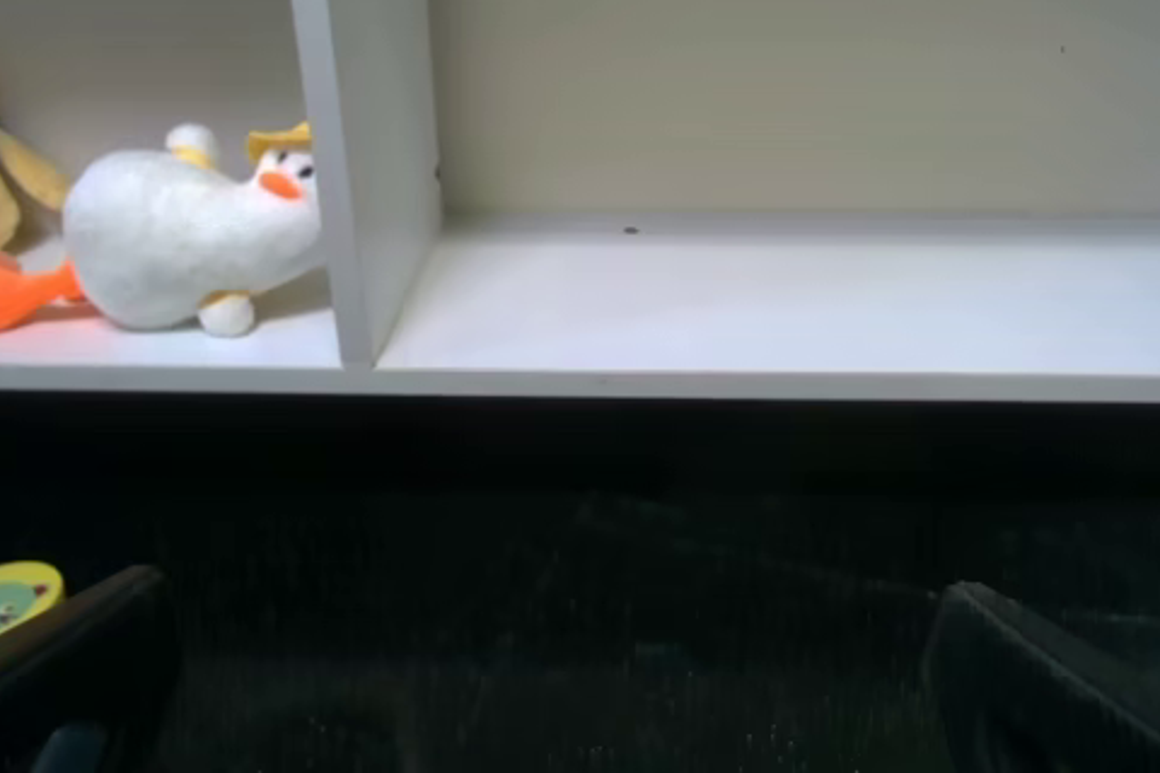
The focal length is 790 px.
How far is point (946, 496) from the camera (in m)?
0.36
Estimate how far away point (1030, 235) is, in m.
0.43
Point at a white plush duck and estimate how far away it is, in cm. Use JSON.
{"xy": [184, 240], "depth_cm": 32.8}
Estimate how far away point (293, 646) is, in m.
0.30
